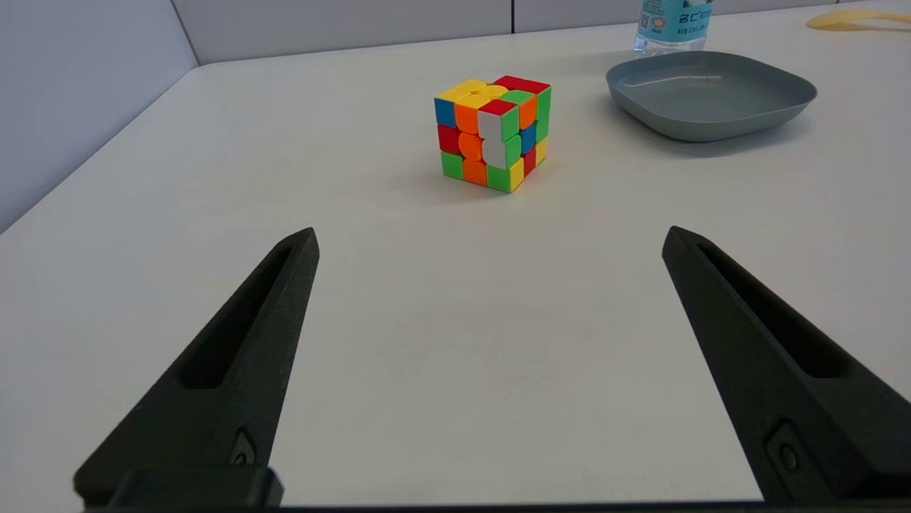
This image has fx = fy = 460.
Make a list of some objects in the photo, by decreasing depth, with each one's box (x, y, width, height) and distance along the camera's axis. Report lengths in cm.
1. yellow plastic spoon: [806, 9, 105, 22]; 51.9 cm
2. gray plastic plate: [606, 51, 211, 91]; 39.6 cm
3. colorful puzzle cube: [435, 76, 117, 116]; 28.5 cm

